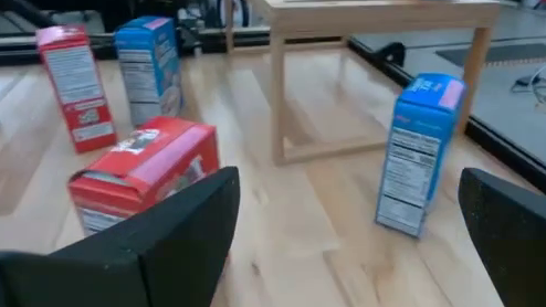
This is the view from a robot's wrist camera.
Where would you grab the blue cereal box at (428, 104), its left or right side, to pull it in toward the middle of the image?
Answer:
left
For someone looking through this camera's viewfinder, is the blue cereal box at (428, 104) on their left or right?
Answer:
right
